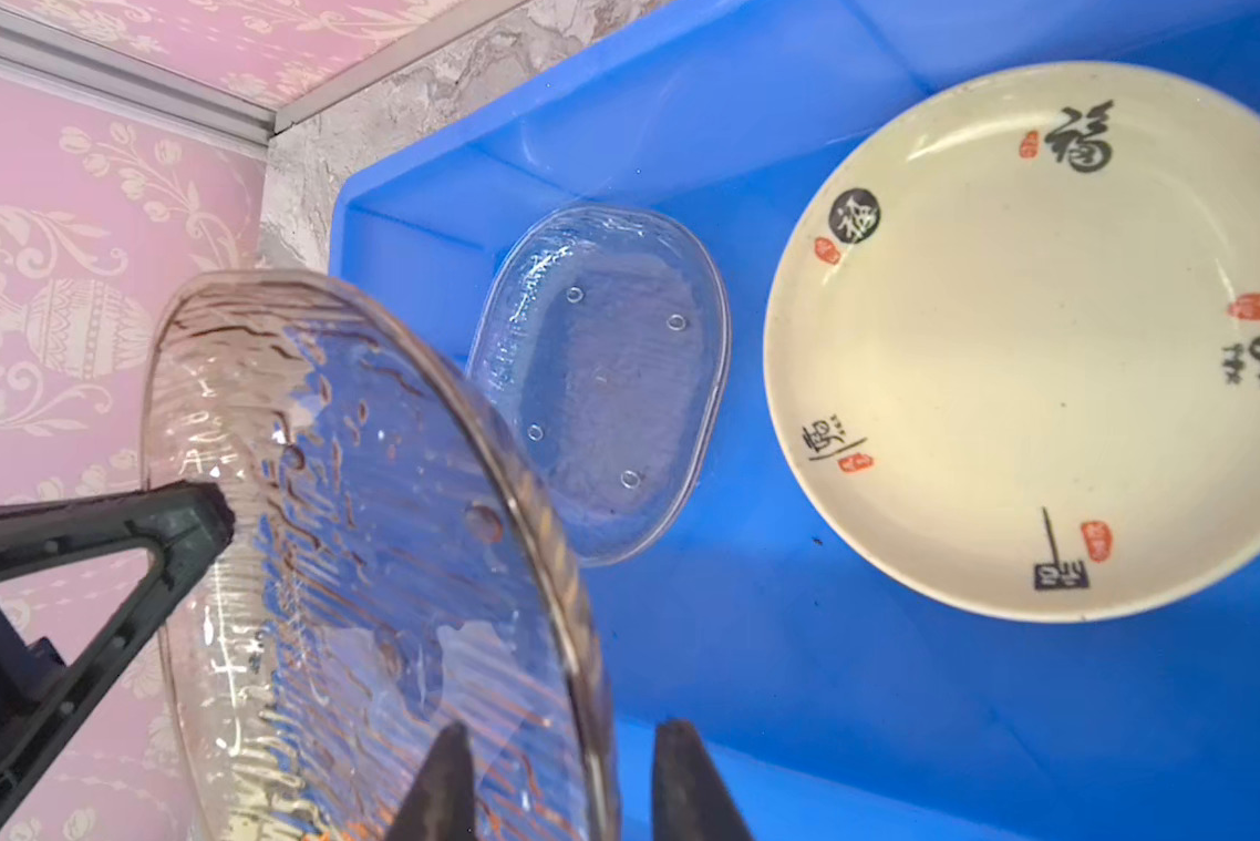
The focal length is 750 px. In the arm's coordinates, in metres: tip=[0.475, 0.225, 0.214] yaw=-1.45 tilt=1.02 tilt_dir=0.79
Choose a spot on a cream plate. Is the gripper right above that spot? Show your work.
Cream plate: pixel (1066, 344)
Where the gripper would land: (1004, 642)
Offset right in the picture ≈ 0.030 m
Offset up in the picture ≈ 0.079 m
Picture right, in the arm's axes = (cos(yaw), sin(yaw)) = (cos(-1.45), sin(-1.45)) = (0.121, -0.993)
Picture up, in the arm's axes = (-sin(yaw), cos(yaw)) = (0.993, 0.121)
Move = offset right * picture right + offset up * picture up = 0.030 * (0.121, -0.993) + 0.079 * (0.993, 0.121) = (0.082, -0.020) m
Target = tip + move = (0.475, 0.225) + (0.082, -0.020) = (0.557, 0.205) m
Length of the move = sqrt(0.082^2 + (-0.020)^2) = 0.084 m
Lined up (within 0.02 m)? 0.084 >= 0.02, so no
